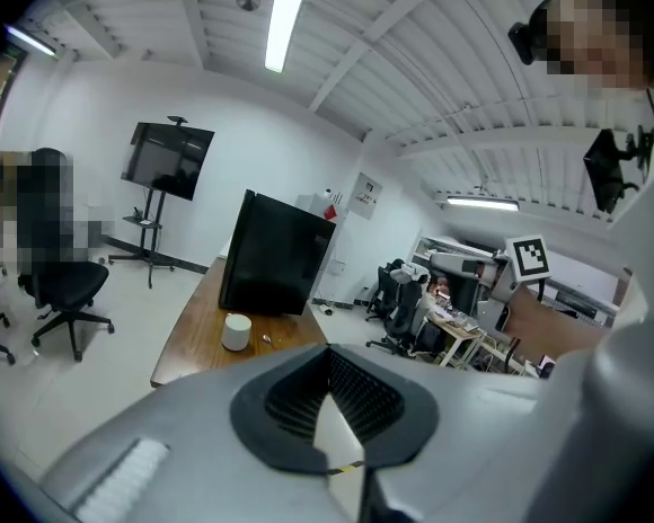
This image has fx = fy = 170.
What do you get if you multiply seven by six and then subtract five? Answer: Thirty-seven
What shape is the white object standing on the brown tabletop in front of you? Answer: Roughly cylindrical
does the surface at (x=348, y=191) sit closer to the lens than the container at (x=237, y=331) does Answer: no
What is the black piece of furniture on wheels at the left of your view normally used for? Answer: It is normally used for sitting on, for example at a desk.
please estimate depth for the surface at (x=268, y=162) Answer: approx. 1.98m
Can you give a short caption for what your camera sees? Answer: A wide-angle view over a gripper shows a white-walled workspace with screens, desks and office chairs.
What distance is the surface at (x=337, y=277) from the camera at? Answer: approx. 2.68m
